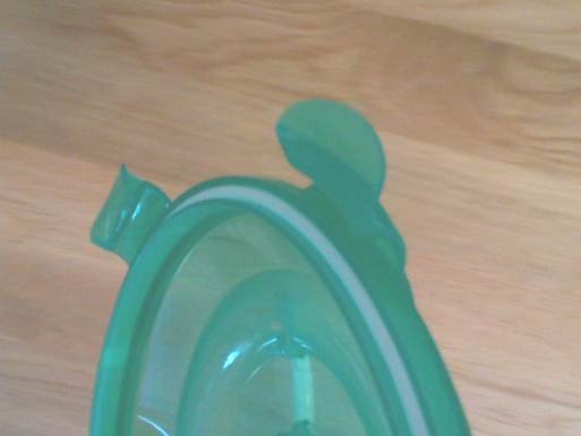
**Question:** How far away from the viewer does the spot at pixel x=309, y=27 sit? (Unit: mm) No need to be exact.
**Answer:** 312

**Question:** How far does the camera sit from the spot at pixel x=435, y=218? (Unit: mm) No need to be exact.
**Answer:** 328

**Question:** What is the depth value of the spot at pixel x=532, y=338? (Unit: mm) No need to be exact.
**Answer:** 340

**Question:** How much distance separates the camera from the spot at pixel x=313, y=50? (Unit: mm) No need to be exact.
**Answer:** 314

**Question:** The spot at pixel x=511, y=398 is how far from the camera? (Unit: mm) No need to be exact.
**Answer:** 349

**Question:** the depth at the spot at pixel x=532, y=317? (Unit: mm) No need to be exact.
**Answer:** 337

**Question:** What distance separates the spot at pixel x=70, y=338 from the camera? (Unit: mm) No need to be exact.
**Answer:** 357

